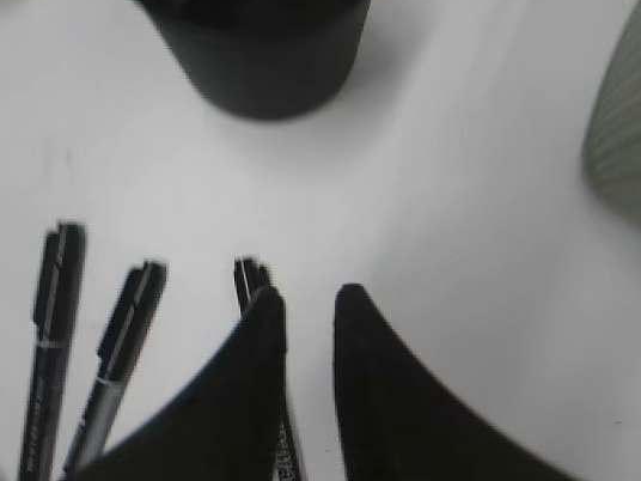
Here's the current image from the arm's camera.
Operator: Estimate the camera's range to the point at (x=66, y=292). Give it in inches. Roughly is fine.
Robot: The camera is 8in from the point at (x=66, y=292).
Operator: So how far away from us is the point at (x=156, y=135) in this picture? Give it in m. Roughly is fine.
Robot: Roughly 0.21m from the viewpoint.
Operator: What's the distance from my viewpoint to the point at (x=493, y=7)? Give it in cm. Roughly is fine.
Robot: About 21cm from the camera.
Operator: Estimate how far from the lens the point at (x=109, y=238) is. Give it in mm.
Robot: 204mm.
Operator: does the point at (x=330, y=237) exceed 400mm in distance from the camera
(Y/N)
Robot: N
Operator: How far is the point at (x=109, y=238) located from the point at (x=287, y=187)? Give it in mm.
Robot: Best guess: 64mm.
